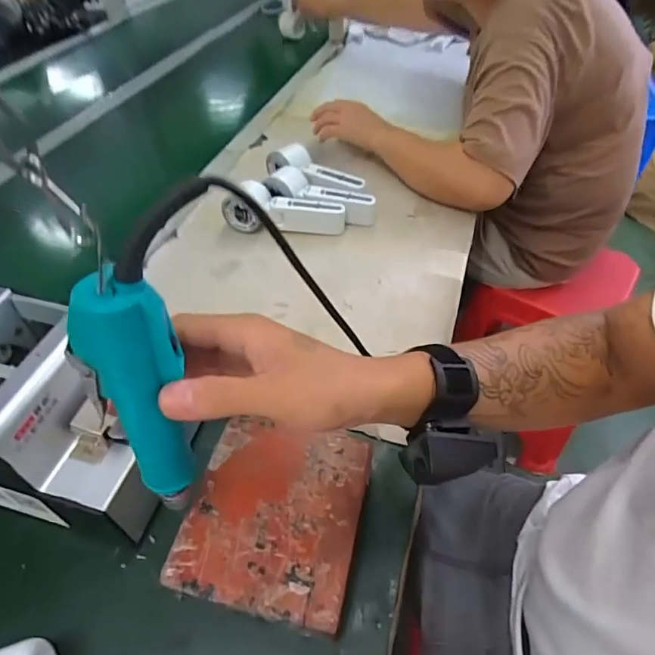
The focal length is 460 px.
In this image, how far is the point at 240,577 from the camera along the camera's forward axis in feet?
1.078

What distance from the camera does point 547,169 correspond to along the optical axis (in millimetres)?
785

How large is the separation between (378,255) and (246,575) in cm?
42.4

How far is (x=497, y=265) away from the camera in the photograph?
0.913 meters

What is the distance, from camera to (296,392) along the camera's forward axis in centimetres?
26.3

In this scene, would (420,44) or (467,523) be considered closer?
(467,523)

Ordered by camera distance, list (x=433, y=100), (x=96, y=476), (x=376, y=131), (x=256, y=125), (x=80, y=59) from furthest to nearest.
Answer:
(x=80, y=59) → (x=433, y=100) → (x=256, y=125) → (x=376, y=131) → (x=96, y=476)

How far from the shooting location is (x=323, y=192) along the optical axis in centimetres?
65.6

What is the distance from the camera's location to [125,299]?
0.210 m

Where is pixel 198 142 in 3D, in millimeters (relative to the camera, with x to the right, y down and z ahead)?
(-452, -648, 1613)

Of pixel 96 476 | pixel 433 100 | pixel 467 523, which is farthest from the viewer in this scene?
pixel 433 100

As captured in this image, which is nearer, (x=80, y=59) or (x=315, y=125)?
(x=315, y=125)

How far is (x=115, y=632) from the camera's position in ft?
1.135

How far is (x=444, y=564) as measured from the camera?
1.674 ft

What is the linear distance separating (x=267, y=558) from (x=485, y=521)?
0.289 meters

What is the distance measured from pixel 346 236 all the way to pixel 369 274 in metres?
0.091

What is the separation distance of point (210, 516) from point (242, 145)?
0.749 meters

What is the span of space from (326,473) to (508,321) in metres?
0.751

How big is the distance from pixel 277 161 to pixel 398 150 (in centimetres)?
19.1

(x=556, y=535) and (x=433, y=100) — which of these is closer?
(x=556, y=535)

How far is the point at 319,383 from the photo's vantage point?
0.269 metres

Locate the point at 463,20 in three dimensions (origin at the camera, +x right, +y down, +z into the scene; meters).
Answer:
(0.262, -0.594, 0.889)

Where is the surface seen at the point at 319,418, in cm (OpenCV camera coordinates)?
(-0.5, 5.3, 26.8)
